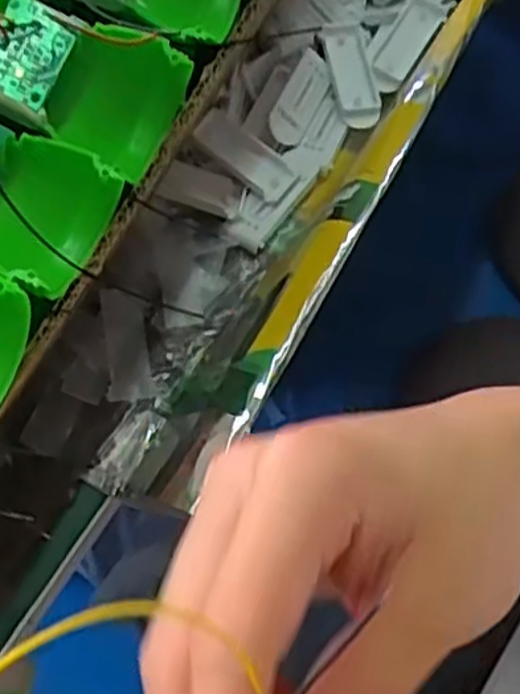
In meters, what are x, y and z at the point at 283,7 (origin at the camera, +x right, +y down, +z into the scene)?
(0.012, -0.171, 0.402)

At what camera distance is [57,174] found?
0.258 metres

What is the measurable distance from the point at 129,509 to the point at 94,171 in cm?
13.1

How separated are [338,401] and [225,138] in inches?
36.96

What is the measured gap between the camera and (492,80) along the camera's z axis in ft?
4.154

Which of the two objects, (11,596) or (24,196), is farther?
(11,596)

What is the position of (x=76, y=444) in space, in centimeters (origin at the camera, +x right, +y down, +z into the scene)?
(-7.2, 3.8, 31.5)

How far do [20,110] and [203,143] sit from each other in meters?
0.121

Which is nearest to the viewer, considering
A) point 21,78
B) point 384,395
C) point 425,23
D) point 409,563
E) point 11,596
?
point 409,563

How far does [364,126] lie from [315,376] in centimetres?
89.3

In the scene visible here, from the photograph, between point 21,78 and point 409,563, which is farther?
point 21,78

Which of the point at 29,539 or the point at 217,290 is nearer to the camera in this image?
the point at 29,539

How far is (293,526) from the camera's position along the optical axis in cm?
17.4

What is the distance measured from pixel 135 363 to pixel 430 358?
3.229ft

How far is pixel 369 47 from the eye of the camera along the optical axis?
401 millimetres

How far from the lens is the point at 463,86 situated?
126.3 centimetres

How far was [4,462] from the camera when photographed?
303mm

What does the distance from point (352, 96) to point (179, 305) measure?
0.460ft

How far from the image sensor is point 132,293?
34.0 cm

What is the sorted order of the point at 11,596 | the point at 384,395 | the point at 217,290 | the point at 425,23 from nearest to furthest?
the point at 11,596 → the point at 217,290 → the point at 425,23 → the point at 384,395

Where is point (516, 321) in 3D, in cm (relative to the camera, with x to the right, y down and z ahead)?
(37.3, -3.8, 120.4)

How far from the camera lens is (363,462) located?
18.8 cm

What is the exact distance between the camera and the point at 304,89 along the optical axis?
1.267 feet
